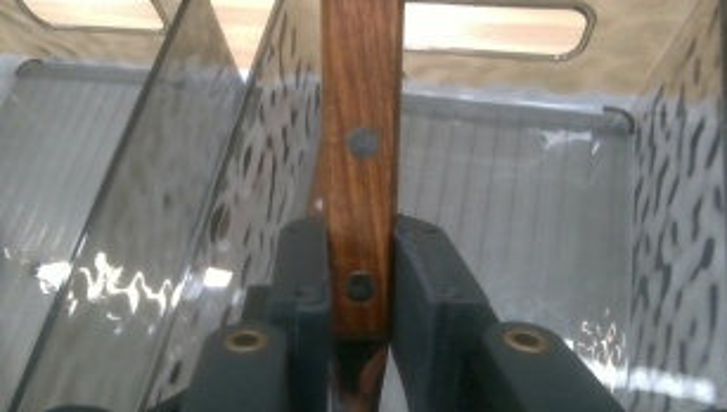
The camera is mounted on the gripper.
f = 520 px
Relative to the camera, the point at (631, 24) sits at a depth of 0.21 m.
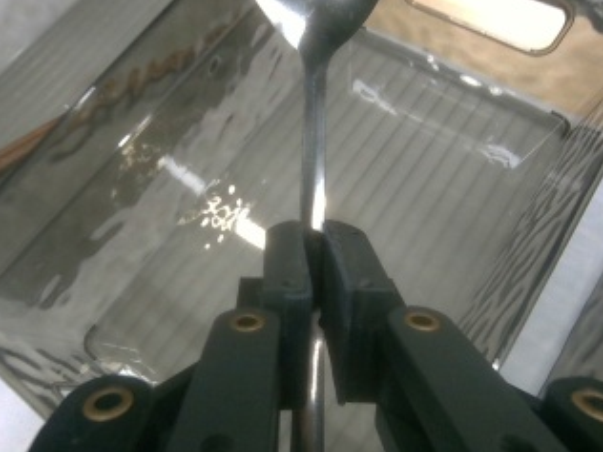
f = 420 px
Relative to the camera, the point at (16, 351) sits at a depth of 0.15 m.
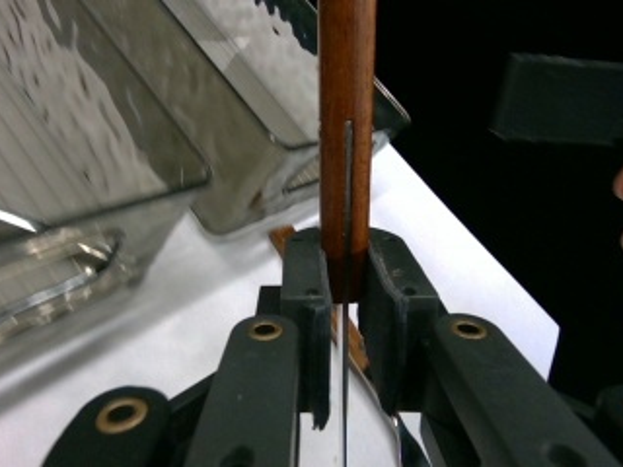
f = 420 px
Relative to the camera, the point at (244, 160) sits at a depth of 0.20 m.
